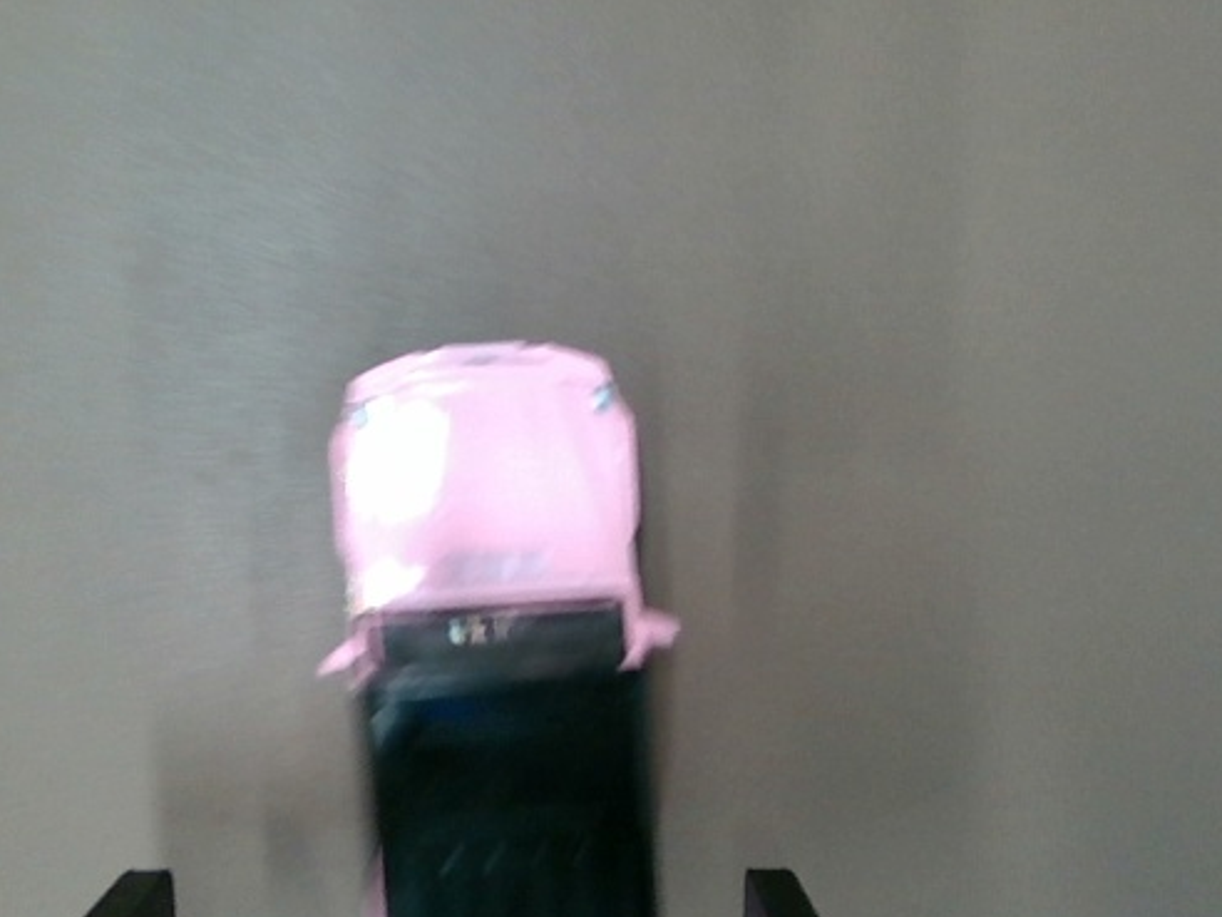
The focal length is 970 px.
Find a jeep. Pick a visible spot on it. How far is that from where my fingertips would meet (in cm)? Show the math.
Where the fingertips would meet: pixel (461, 886), depth: about 16.4 cm
Jeep: pixel (490, 485), depth: about 14.8 cm
Forward = object depth - fingertip depth = 14.8 - 16.4 = -1.6 cm
Right of the fingertips: about 0.6 cm
Down from the fingertips: about -6.8 cm
Distance = sqrt(forward^2 + right^2 + down^2) = sqrt((-1.6)^2 + 0.6^2 + (-6.8)^2) = 7.0 cm
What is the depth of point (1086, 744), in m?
0.190
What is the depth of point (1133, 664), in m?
0.189
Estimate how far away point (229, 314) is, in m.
0.178
